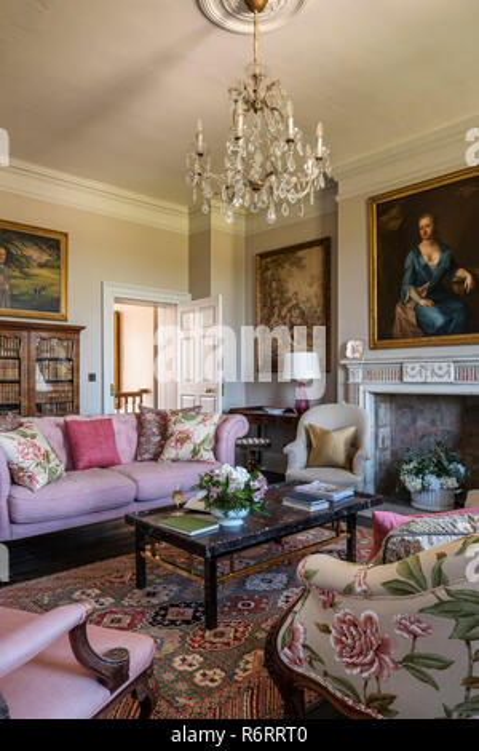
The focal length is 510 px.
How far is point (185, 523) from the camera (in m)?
2.480
